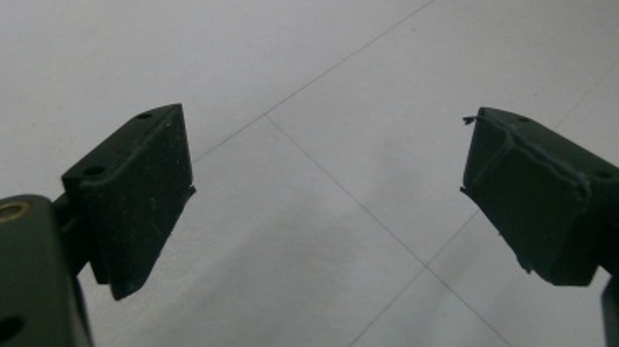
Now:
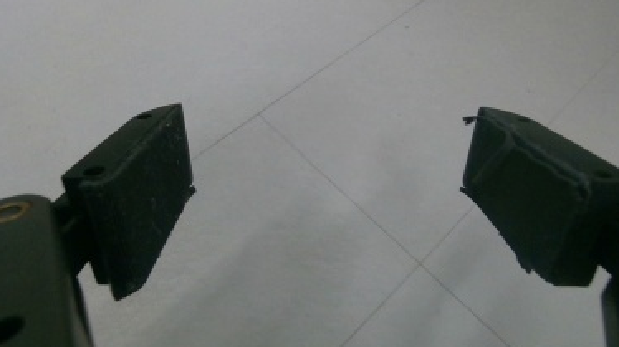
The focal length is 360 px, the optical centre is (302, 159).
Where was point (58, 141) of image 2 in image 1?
[64, 139]
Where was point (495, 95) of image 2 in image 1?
[501, 98]
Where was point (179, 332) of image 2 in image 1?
[185, 332]
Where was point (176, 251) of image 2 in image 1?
[181, 251]
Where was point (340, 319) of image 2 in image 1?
[345, 320]
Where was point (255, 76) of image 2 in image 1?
[261, 76]
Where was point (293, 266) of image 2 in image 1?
[299, 267]
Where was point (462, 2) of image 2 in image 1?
[468, 5]
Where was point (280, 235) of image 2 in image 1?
[286, 235]
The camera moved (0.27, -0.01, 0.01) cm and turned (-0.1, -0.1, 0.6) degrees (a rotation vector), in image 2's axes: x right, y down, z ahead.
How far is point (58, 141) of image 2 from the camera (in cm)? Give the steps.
In image 1: (64, 139)
Lens distortion: small
Without the rotation = (64, 139) rotated by (0.1, 0.1, -0.6) degrees = (65, 141)
Shift in x = 65 - 58 = 7 px, too small to triangulate
Estimated depth ~ 15.8 cm
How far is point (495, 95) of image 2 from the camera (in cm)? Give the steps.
In image 1: (501, 98)
Lens distortion: small
Without the rotation = (501, 98) rotated by (0.1, 0.1, -0.6) degrees = (501, 95)
Shift in x = 501 - 495 = 6 px, too small to triangulate
Estimated depth ~ 16.4 cm
